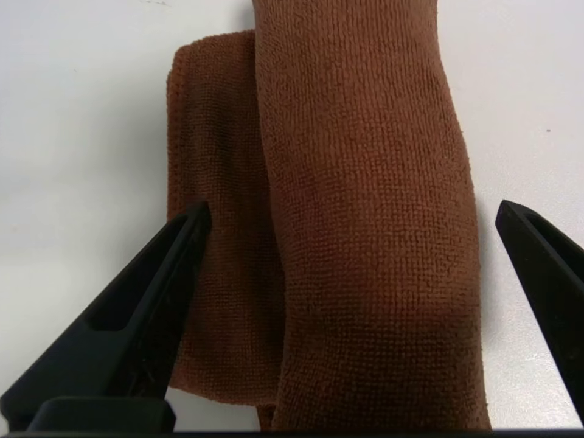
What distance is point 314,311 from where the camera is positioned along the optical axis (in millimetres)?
95

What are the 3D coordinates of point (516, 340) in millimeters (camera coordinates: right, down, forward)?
(79, 43, 132)

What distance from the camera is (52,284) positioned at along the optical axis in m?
0.17

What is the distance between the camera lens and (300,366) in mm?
95

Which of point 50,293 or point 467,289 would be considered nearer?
point 467,289

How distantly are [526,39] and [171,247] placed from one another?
0.15 m

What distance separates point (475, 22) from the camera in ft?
0.51

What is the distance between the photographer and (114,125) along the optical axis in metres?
0.18

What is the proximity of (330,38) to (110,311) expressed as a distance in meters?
0.09

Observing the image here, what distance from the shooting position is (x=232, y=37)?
0.482 feet

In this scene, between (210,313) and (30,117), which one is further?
(30,117)

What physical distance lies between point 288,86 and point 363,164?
1.25 inches

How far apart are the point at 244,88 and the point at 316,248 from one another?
74 mm

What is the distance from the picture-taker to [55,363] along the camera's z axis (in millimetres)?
68

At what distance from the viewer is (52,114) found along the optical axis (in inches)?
7.19

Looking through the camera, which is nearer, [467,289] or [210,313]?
[467,289]

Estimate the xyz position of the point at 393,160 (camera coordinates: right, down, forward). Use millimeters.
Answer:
(26, -15, 98)

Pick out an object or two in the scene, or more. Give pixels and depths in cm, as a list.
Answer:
- towel (370, 201): 9.5 cm
